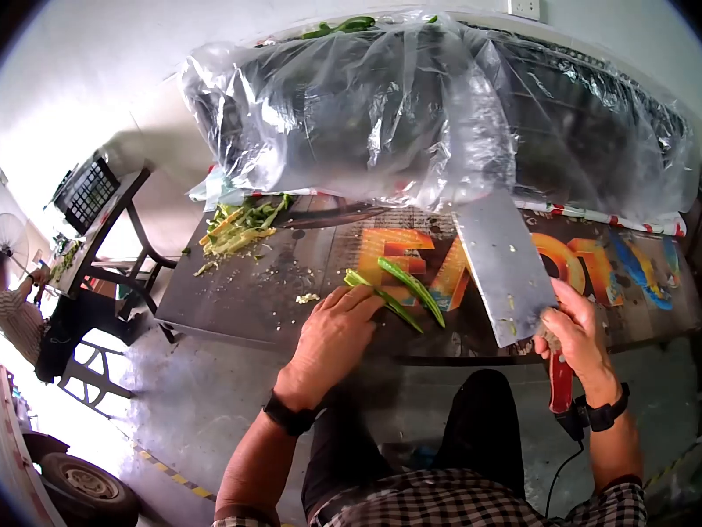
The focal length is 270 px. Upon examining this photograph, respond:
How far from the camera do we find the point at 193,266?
475 mm

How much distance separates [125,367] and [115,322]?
34.0 centimetres

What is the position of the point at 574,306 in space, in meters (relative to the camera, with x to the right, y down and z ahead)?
(0.243, 0.045, 0.216)

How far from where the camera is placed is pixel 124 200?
0.89m

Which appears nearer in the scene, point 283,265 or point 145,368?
point 283,265

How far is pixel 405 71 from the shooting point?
0.854 ft

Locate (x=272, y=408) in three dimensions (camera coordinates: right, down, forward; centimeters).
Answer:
(-8.2, 14.9, 24.3)

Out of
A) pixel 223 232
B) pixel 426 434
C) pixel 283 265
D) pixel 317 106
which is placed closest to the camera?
pixel 317 106

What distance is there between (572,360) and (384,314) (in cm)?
24.5

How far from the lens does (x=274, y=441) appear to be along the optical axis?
0.23 metres

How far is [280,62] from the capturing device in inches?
11.43

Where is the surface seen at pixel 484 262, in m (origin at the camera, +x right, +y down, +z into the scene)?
(0.158, -0.002, 0.294)

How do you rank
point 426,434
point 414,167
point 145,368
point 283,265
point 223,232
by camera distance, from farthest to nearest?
point 145,368
point 426,434
point 223,232
point 283,265
point 414,167

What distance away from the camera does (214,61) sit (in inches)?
12.00

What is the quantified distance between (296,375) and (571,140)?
53.4 centimetres

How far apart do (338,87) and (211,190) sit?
0.45m

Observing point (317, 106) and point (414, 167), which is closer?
point (317, 106)

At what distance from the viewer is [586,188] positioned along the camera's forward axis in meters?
0.34

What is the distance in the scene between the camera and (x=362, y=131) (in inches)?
11.60

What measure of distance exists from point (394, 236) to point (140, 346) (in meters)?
1.73

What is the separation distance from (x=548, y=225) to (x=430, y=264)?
0.24 meters

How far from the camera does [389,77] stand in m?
0.26

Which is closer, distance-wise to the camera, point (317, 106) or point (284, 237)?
point (317, 106)
